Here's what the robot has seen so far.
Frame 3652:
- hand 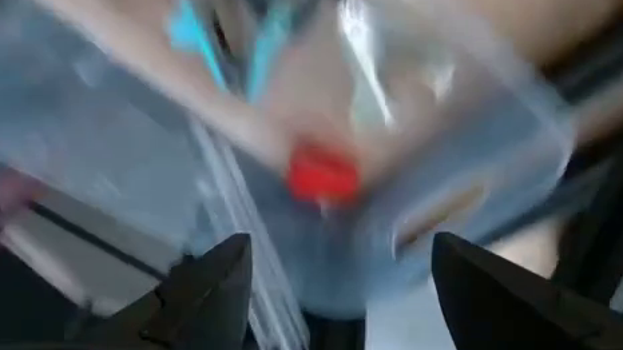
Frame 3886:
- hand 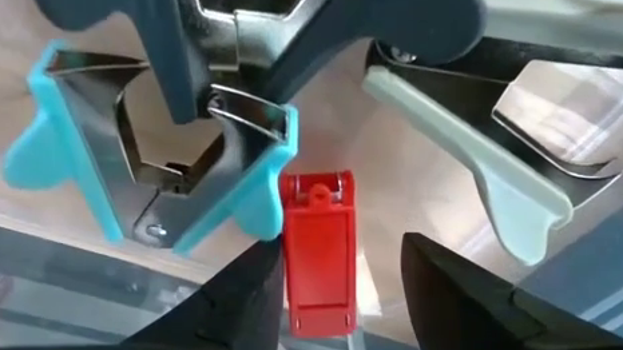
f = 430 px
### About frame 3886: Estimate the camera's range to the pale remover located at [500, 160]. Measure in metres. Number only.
0.091

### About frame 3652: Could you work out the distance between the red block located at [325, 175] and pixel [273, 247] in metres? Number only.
0.056

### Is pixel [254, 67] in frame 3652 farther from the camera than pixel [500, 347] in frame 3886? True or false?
True

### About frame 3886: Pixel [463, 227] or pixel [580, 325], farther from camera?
pixel [463, 227]

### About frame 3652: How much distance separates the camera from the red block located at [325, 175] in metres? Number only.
0.263

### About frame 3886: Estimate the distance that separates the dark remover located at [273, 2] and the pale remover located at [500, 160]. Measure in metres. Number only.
0.056

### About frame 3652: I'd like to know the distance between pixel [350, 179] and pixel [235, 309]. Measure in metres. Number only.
0.182

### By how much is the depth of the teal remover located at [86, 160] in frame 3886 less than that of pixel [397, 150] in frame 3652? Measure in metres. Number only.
0.166

